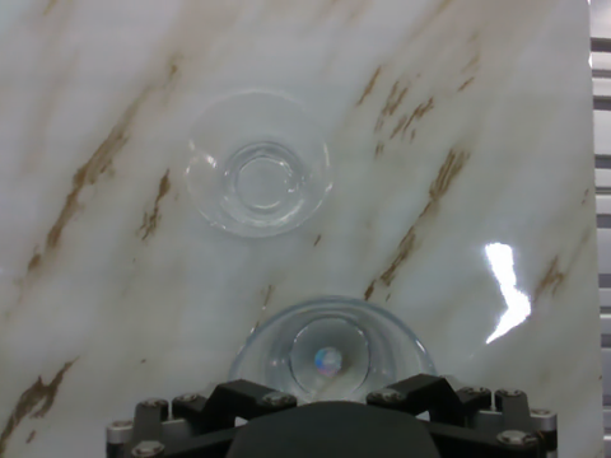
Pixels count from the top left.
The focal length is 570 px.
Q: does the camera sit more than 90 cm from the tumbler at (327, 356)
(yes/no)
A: No.
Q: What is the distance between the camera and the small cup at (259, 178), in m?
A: 0.364 m.
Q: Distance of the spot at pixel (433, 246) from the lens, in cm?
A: 36.6 cm.
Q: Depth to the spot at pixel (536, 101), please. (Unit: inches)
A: 14.6 in.
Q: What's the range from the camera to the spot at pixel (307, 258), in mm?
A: 364 mm.
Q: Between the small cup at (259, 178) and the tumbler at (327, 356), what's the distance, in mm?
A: 121 mm.
